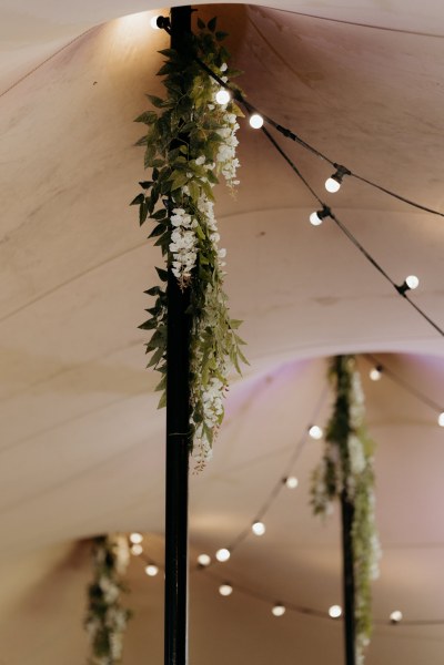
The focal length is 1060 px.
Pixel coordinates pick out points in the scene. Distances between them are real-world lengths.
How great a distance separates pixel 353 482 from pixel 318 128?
5.37 meters

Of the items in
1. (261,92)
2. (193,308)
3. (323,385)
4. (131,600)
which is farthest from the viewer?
(131,600)

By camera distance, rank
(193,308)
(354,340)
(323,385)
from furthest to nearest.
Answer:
1. (323,385)
2. (354,340)
3. (193,308)

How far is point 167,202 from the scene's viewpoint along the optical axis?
441 centimetres

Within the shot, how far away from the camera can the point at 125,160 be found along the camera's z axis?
5.43 metres

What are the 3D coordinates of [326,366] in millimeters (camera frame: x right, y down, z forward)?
(1007, 325, 10148)

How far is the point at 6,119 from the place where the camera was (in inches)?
186

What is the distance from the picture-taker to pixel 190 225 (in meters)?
4.34

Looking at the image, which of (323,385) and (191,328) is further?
(323,385)

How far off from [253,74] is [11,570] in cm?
795

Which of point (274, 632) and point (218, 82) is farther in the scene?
point (274, 632)

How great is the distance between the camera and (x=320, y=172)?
587 cm

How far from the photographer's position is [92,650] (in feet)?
40.7

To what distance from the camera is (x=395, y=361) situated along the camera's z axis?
406 inches

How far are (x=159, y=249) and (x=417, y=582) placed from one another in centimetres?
723

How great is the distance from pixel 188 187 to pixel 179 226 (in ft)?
0.55

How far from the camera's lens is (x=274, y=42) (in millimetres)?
4824

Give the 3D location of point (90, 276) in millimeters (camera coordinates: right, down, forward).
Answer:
(-779, -332, 6266)

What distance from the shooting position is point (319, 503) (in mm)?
10289

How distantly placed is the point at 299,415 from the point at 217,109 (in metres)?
6.16

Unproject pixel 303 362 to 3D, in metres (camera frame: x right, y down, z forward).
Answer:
(0.77, 0.29, 10.04)

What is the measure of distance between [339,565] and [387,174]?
7468 millimetres
